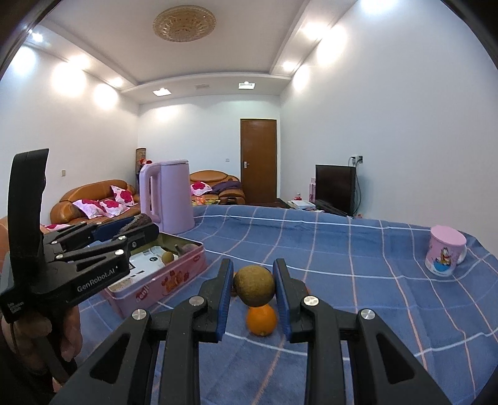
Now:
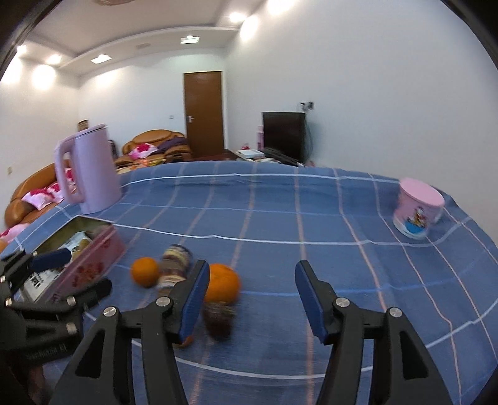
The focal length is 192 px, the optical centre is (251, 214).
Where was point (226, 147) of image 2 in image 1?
[278, 196]
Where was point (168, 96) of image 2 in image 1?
[225, 139]
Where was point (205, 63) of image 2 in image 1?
[260, 110]
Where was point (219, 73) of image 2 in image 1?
[274, 122]
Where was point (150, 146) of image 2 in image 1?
[205, 186]
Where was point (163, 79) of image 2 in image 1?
[221, 122]
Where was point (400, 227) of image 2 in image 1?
[430, 267]
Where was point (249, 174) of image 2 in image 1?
[312, 222]
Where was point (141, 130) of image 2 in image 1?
[198, 169]
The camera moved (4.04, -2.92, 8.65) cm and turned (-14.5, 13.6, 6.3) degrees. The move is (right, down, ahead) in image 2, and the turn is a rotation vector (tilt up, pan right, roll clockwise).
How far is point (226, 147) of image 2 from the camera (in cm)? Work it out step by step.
Match in image 1: (278, 196)
Lens distortion: small
Corrected for the turn = (278, 196) rotated by (14.5, -13.6, -6.3) degrees = (227, 144)
Parallax in y = 144 − 147 = -3 px, too small to triangulate
Estimated depth ≈ 436.3 cm
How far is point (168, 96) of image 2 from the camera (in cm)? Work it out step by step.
Match in image 1: (225, 139)
Lens distortion: too large to triangulate
Estimated depth ≈ 329.9 cm
